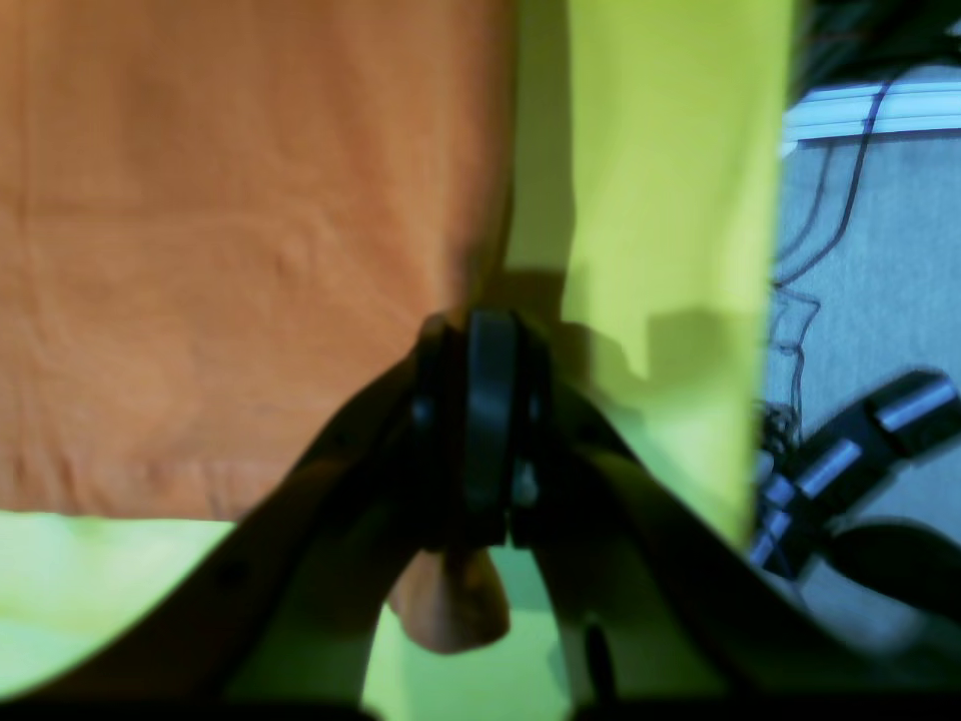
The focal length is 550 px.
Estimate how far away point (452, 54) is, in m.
0.153
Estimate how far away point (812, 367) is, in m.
0.810
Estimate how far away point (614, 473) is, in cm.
7.5
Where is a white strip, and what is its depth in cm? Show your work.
Pixel: (913, 109)
Endpoints: (910, 83), (915, 132)
Size in pixels = √((915 - 910)² + (132 - 83)²) = 49 px
Real size ≈ 6.6 cm
Distance = focal length · real size / size in pixels = 550 · 6.6 / 49 = 74.1 cm
